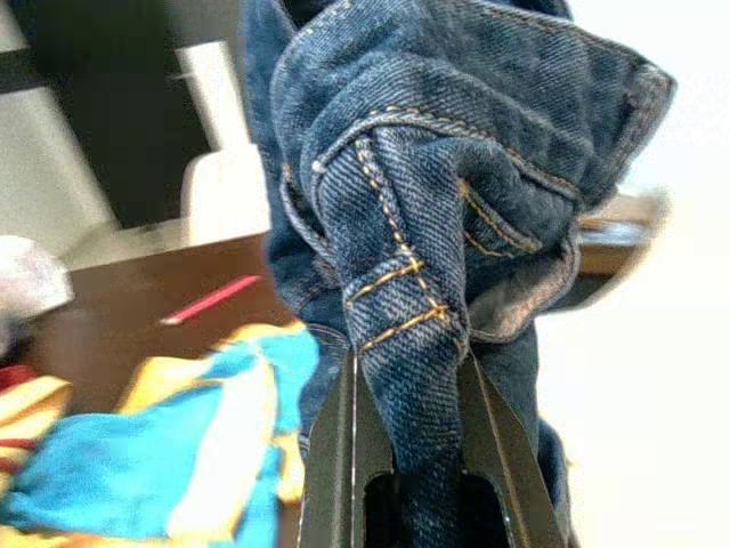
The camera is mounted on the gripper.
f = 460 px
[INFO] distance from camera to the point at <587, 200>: 0.124 m.
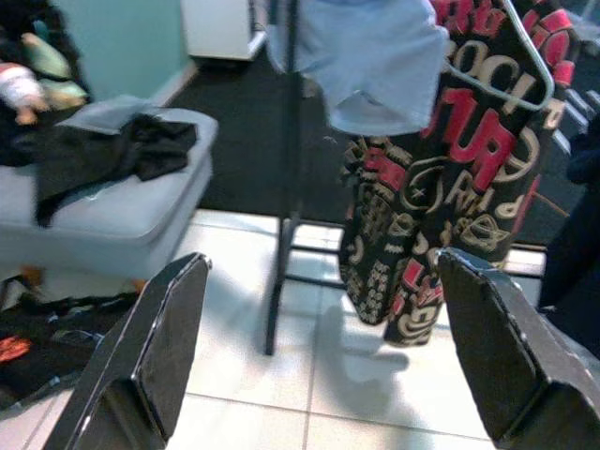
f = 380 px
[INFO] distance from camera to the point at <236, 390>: 0.884 m.
